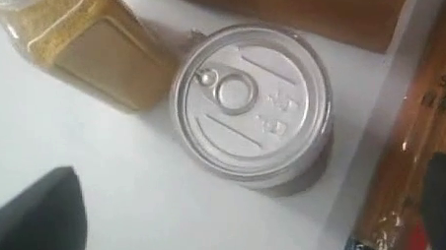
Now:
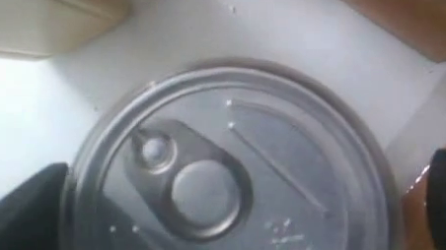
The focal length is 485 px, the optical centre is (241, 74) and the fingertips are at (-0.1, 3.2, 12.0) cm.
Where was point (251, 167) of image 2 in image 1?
[254, 73]
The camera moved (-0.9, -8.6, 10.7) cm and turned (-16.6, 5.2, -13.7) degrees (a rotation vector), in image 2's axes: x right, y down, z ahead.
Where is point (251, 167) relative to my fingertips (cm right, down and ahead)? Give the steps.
Same point in image 1: (254, 73)
Lens distortion: small
Without the rotation = (254, 73) rotated by (16.6, -5.2, 13.7) degrees = (227, -73)
Parallax in y = -73 - 167 = -240 px
Pixels from centre = -73 - 74 = -147 px
Depth = (focal length * move down - pixels from centre * move ahead) / parallax = (485 * (-8.6) - (-147) * 10.7) / (-240) = (-4171 - (-1572.9)) / (-240) = -2598.1 / (-240) = 10.8 cm
Right of the camera = (x - centre x) * depth / focal length = (251 - 241) * 10.8 / 485 = 0.2 cm
Down from the camera = (y - centre y) * depth / focal length = (167 - 74) * 10.8 / 485 = 2.1 cm
From the fingertips = (right, down, depth) - fingertips = (0.2, 2.1, 10.8) - (-0.1, 3.2, 12.0) = (0.3, -1.1, -1.2) cm
Between the fingers? maybe
